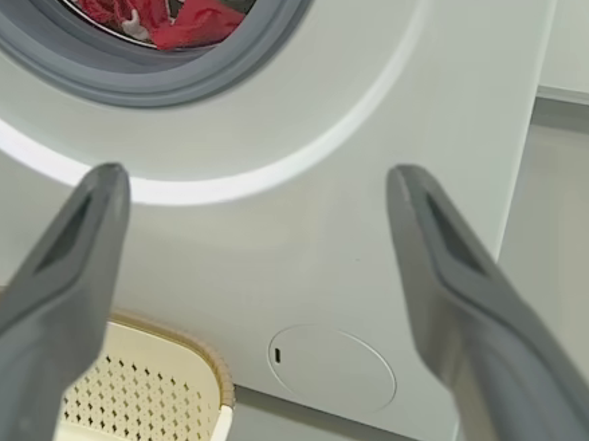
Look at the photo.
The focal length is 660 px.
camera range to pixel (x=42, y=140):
50.2 centimeters
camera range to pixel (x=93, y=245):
7.8 centimeters
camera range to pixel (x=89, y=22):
51.1 centimeters
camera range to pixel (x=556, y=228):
82.1 centimeters
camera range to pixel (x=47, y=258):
7.7 centimeters
